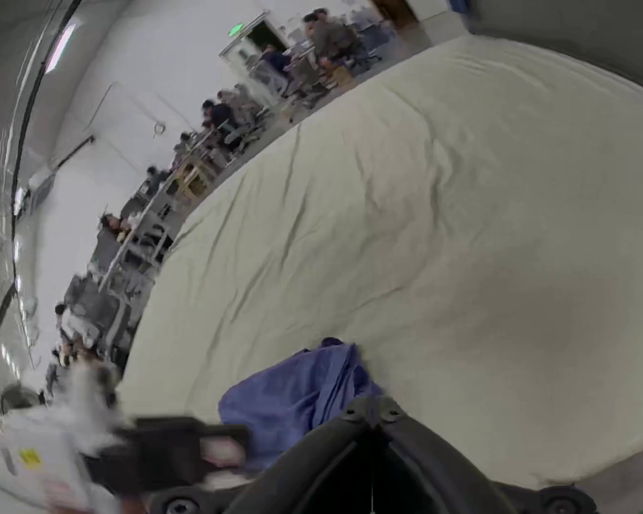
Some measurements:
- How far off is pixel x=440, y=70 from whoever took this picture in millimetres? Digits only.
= 734
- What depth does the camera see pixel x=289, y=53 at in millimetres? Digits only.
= 3557
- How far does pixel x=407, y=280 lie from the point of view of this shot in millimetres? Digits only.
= 361
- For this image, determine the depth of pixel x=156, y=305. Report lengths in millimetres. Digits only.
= 1114
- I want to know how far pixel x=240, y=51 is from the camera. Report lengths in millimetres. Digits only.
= 5454
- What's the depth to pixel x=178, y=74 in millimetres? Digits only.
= 5664
